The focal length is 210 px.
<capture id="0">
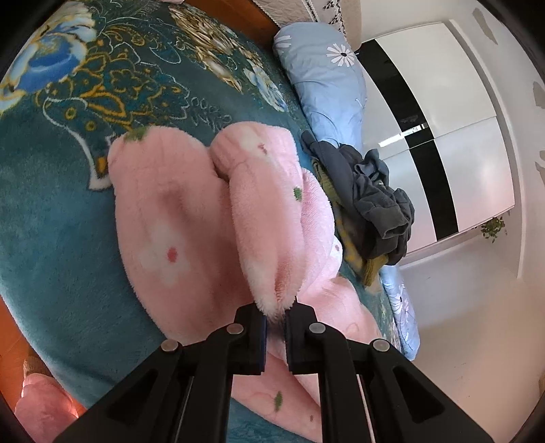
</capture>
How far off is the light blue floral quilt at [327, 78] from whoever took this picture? 61.0 cm
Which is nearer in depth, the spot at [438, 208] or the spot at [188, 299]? The spot at [188, 299]
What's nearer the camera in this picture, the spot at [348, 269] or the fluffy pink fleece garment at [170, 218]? The fluffy pink fleece garment at [170, 218]
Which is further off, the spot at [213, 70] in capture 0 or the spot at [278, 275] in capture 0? The spot at [213, 70] in capture 0
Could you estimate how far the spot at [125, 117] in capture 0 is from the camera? 10.8 cm
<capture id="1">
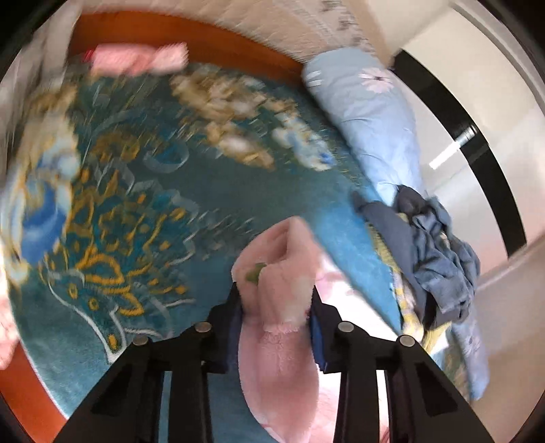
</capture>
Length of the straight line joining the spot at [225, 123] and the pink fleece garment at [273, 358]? 36.1 cm
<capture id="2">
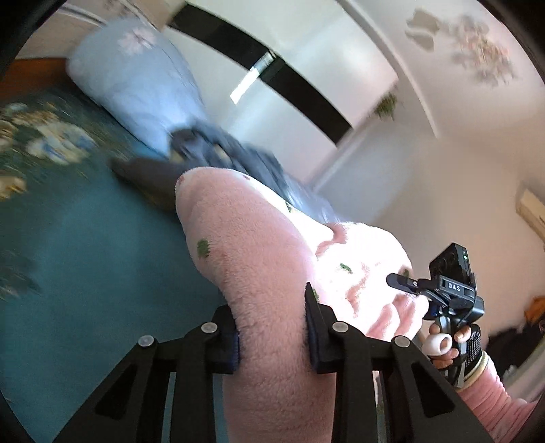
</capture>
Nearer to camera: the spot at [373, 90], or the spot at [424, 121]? The spot at [373, 90]
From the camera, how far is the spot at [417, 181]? 234.8 cm
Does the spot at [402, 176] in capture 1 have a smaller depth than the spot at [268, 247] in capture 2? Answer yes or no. No
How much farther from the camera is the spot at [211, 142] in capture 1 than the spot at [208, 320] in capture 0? 17.3 cm
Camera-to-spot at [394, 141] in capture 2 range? 281.9 cm
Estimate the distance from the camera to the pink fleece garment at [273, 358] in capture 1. 9.1 cm
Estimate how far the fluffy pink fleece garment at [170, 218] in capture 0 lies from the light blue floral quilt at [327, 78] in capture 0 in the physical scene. 81.5 cm
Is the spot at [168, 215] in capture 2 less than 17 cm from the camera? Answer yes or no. No
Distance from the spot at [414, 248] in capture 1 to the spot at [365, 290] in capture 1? 14.8 cm
